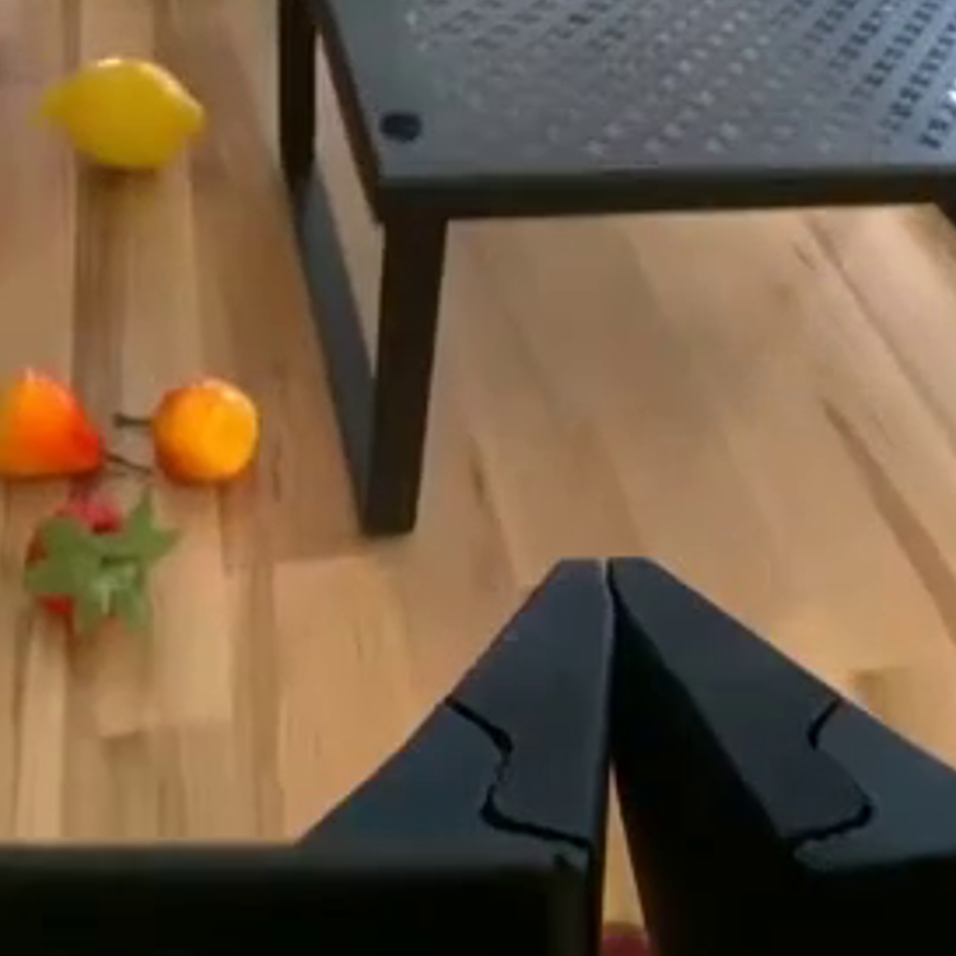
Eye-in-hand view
Name the wider object in real life: the yellow lemon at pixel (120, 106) or the small orange fruit at pixel (204, 414).
the yellow lemon
With respect to the yellow lemon, does the small orange fruit at pixel (204, 414) appear down or up in the frame?
down
